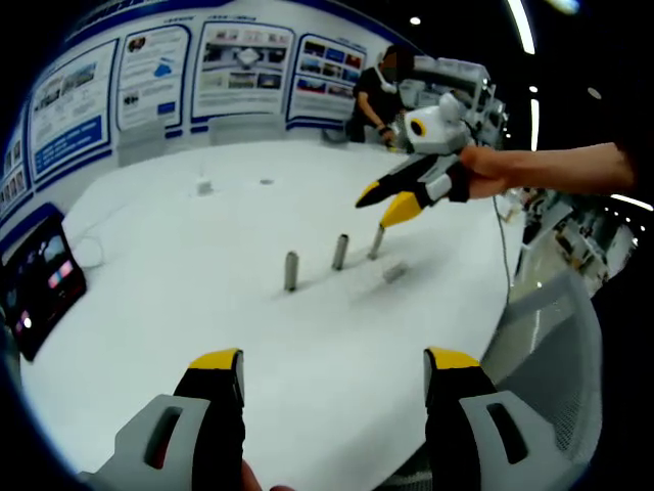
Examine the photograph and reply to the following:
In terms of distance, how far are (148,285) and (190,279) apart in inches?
2.73

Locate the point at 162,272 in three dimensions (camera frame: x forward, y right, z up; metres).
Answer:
(0.243, -0.241, -0.031)

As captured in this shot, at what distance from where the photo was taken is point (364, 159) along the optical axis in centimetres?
95.8

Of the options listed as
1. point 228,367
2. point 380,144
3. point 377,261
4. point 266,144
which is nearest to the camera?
point 228,367

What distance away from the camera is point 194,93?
1.251 metres

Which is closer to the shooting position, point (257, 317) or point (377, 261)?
point (257, 317)

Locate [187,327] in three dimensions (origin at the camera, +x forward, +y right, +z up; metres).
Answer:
(0.194, -0.161, -0.086)

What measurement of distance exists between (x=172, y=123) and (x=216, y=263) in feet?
6.497

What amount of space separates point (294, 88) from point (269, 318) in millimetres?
2383

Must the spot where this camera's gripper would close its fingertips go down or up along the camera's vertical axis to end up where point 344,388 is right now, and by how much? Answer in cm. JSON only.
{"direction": "down", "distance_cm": 7.5}

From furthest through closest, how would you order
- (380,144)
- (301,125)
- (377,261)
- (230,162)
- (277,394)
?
(301,125) > (380,144) > (230,162) > (377,261) > (277,394)

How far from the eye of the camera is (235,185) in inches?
19.65

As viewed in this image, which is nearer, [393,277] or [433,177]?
[433,177]

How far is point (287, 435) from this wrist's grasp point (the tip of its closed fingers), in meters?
0.110

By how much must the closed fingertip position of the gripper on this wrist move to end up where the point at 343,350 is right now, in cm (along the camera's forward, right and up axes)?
(10.0, 1.1, -4.8)

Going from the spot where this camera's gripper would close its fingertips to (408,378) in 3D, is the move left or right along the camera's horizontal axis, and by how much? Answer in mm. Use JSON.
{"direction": "right", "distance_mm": 80}

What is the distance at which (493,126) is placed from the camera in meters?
2.119

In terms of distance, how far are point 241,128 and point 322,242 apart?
90.8 centimetres

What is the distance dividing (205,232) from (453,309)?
0.423 meters

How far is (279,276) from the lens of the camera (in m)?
0.286

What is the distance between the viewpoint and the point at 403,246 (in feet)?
1.310

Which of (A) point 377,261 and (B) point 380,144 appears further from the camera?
(B) point 380,144

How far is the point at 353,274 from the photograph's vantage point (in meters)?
0.314

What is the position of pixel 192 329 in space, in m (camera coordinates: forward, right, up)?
(0.195, -0.153, -0.088)

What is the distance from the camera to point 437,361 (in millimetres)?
88

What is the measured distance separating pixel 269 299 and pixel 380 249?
21.4 cm

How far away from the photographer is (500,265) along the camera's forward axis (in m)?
0.415
